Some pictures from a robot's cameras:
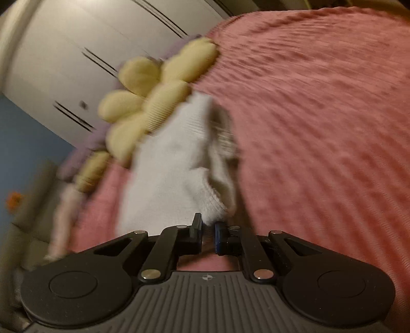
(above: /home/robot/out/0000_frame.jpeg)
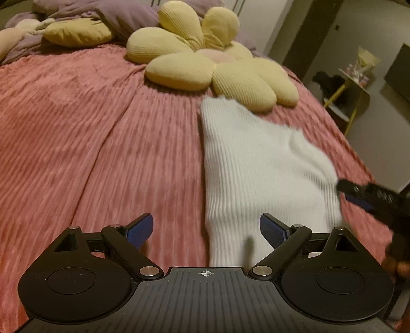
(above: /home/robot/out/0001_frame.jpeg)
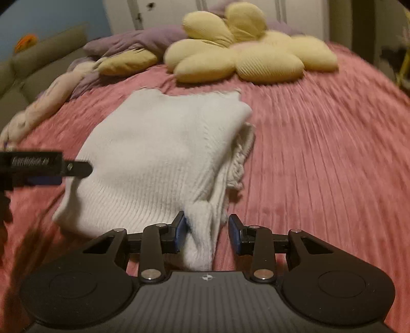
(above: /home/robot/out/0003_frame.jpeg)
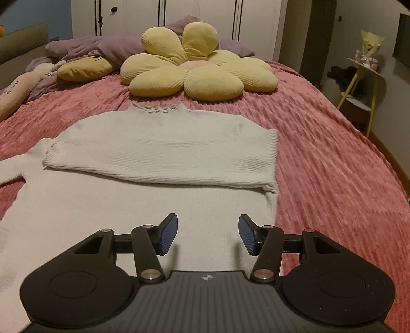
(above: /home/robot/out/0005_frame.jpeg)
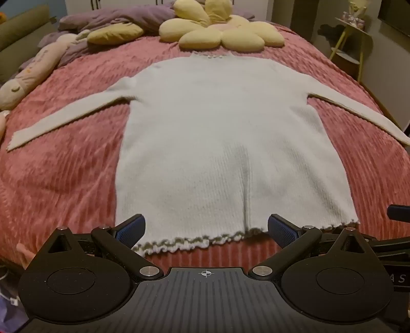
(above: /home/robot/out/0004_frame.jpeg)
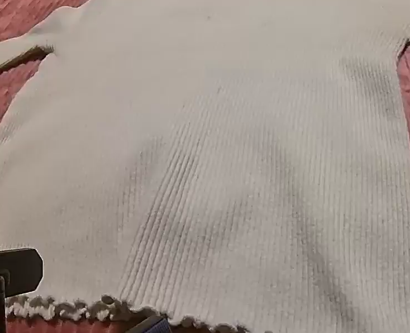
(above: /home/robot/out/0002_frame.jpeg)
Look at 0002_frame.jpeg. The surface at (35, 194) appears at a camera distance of 322 mm.
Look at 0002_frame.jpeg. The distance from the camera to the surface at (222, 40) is 424 mm.
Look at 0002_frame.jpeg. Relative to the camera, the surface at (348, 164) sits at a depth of 273 mm.
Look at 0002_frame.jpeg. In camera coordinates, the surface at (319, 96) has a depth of 330 mm.
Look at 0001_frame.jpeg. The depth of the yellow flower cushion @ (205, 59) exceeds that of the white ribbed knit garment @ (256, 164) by 182 mm.
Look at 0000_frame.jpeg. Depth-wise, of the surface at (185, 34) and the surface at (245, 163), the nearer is the surface at (245, 163).
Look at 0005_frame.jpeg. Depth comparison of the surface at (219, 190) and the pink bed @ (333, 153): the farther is the pink bed @ (333, 153).
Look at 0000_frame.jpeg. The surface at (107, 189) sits 641 mm from the camera.
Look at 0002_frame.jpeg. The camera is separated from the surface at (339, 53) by 370 mm.
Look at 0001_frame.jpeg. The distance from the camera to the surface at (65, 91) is 292 mm.
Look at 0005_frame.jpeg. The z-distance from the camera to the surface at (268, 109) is 418 mm.
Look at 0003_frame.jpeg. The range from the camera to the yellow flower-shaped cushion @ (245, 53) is 375 mm.
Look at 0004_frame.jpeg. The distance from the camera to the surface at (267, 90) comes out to 407 mm.
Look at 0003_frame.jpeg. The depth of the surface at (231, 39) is 525 mm.
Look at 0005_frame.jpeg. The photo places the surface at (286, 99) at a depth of 471 mm.
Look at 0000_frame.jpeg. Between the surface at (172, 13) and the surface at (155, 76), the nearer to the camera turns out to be the surface at (155, 76).
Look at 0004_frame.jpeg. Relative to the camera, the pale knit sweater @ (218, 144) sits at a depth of 299 mm.
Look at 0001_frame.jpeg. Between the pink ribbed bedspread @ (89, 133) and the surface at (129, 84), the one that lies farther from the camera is the surface at (129, 84).
